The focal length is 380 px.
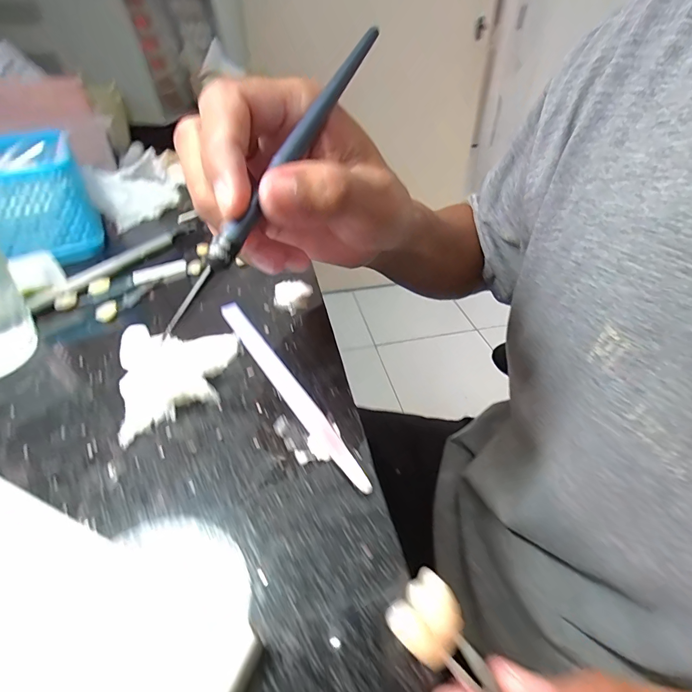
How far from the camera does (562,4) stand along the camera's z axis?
1186mm

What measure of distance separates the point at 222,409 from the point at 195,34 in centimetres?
81.1

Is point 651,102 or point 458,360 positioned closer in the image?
point 651,102

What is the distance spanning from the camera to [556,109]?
244mm

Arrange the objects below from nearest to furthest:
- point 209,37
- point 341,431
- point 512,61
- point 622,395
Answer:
point 341,431, point 622,395, point 209,37, point 512,61

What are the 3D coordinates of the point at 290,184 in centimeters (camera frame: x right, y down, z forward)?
(-1.9, -5.7, 13.1)

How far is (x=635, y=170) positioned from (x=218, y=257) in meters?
0.200

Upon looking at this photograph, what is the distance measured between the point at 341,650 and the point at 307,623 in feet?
0.037

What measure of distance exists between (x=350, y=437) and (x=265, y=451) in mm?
35

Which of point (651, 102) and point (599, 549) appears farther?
point (599, 549)

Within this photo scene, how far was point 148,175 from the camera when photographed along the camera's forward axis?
398mm

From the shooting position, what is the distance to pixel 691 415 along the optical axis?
0.488ft

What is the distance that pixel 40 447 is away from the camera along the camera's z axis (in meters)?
0.153

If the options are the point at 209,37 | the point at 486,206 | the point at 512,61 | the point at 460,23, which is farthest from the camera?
the point at 512,61

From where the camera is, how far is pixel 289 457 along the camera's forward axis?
0.149m

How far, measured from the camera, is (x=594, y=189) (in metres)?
0.205

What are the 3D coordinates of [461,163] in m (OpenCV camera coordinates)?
(0.428, -0.678, 1.391)

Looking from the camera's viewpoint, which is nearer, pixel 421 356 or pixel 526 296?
pixel 526 296

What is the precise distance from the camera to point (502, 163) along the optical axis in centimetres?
30.5

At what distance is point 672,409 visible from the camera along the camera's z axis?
158 mm

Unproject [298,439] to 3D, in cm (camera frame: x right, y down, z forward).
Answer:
(-2.0, 3.8, 15.5)

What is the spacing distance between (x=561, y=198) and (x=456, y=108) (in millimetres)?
1255

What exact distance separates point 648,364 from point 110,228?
378mm
